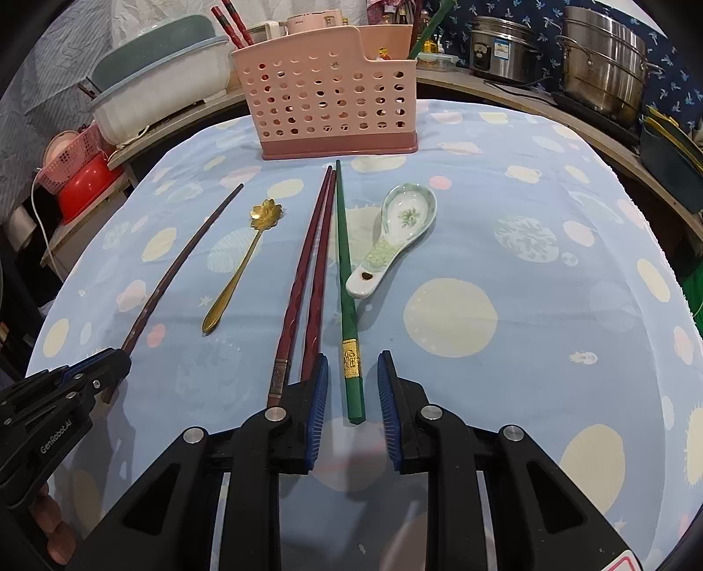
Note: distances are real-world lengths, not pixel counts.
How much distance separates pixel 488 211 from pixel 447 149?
117mm

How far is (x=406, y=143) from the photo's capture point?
256 millimetres

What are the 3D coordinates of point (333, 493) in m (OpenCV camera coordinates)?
(-0.008, 0.083, 0.092)

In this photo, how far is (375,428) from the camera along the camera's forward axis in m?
0.109

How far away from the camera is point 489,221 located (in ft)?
0.586

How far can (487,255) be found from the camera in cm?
16.0

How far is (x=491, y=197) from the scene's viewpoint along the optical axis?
195 mm

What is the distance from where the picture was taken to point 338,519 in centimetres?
8.4

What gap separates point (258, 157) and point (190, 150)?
19.6cm

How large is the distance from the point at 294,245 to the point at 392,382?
12.8 cm

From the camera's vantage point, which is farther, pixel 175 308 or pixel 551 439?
pixel 175 308

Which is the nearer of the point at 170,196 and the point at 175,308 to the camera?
the point at 175,308

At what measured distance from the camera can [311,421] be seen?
7.3 cm

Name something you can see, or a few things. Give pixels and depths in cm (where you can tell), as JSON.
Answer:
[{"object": "green chopstick", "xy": [345, 272]}, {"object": "pink holder", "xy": [325, 101], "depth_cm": 22.1}]

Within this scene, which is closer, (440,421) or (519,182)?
(440,421)

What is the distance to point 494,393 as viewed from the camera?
10.9cm

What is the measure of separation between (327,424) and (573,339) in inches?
5.43

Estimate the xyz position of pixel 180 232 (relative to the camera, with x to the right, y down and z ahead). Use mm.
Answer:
(-167, -61, 220)
